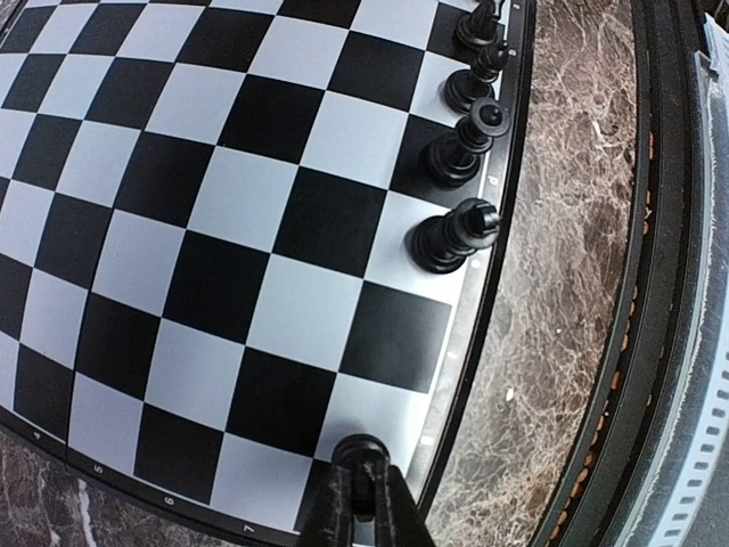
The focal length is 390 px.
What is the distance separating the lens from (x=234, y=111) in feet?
0.42

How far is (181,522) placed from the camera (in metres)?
0.12

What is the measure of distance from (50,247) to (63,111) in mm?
60

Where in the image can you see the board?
(228, 228)

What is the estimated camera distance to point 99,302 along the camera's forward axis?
12.1cm

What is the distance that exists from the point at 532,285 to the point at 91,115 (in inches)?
7.66

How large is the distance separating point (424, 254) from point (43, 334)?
0.15 meters

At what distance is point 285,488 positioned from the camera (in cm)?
12.1

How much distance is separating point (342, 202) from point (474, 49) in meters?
0.09

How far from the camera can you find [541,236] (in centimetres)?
15.1

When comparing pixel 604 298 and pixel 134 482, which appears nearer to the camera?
pixel 134 482

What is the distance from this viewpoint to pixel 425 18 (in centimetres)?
13.8

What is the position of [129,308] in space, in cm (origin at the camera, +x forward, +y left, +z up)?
(12.2, 8.0, -1.2)

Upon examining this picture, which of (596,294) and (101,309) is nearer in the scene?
(101,309)

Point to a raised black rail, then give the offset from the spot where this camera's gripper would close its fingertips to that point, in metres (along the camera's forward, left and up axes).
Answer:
(672, 285), offset (0.062, -0.160, 0.049)

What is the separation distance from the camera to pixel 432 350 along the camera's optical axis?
0.13 metres

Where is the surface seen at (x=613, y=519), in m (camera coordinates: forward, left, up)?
(0.143, -0.133, -0.125)

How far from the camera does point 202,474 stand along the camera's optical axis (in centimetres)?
11.9
